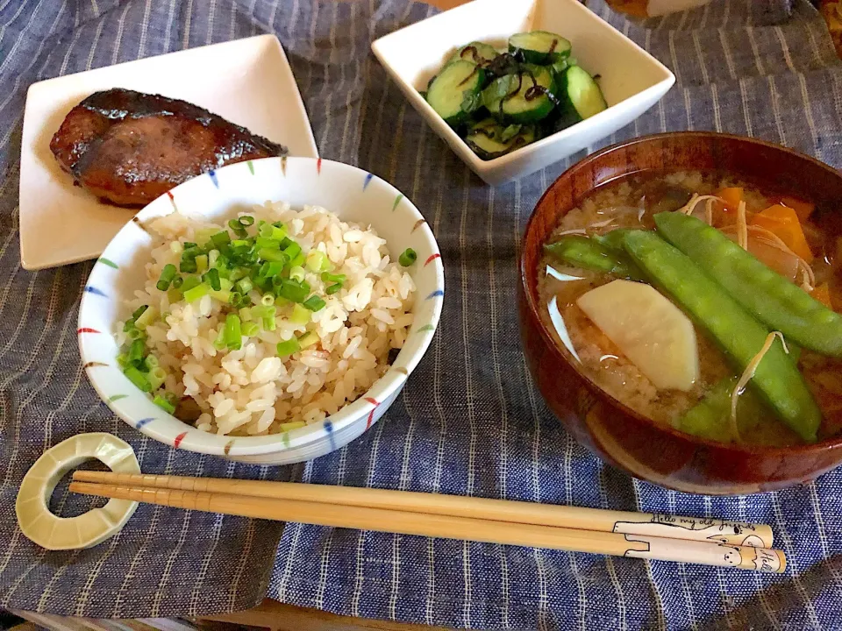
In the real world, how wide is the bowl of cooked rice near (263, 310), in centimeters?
11.6

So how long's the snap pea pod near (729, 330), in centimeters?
7.5

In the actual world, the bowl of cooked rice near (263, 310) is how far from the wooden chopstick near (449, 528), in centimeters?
8.6

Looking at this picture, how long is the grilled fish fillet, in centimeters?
9.8

